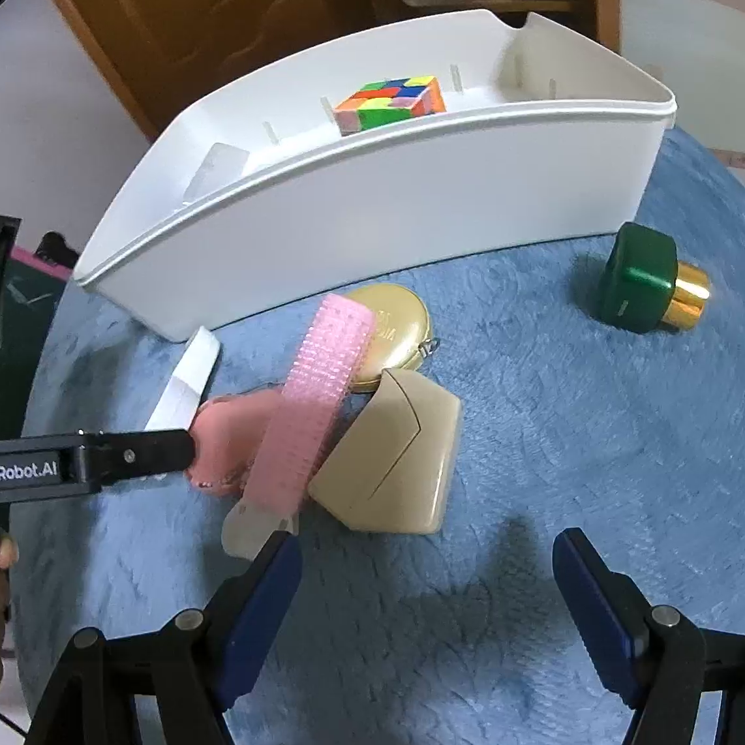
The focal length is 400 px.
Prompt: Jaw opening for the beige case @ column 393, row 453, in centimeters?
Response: roughly 4.2 cm

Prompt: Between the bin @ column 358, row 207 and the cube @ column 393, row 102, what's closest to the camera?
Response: The bin is nearer.

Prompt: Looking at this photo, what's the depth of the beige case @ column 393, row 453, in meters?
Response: Roughly 0.137 m.

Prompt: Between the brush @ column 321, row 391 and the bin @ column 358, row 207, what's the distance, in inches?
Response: Roughly 3.2 in in a straight line.

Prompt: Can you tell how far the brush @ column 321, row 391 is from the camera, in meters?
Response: The depth is 0.142 m.

